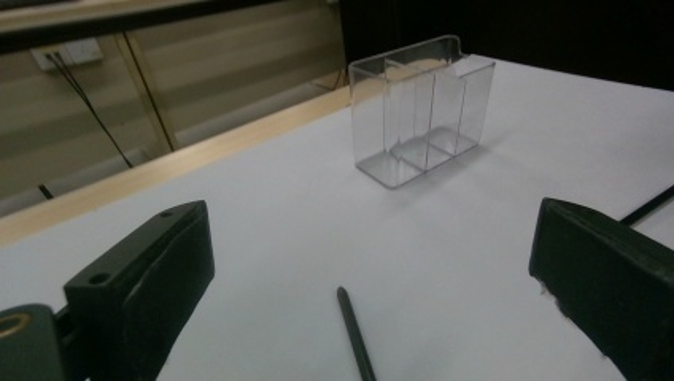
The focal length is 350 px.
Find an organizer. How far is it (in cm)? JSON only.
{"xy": [422, 83], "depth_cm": 26.5}
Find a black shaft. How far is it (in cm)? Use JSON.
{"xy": [350, 321], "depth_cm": 20.6}
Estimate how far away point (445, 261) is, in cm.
24.1
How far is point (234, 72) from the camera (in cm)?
141.3
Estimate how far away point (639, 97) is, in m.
0.42
